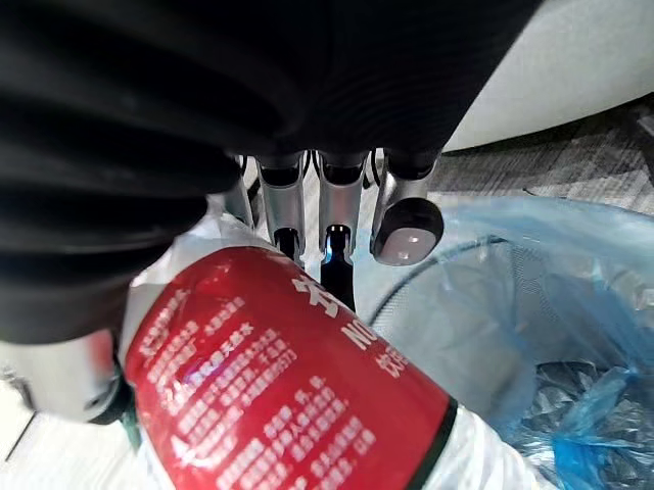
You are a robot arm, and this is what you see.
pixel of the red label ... (277, 388)
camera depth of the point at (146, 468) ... 69 mm.
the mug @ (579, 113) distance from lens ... No mug visible.
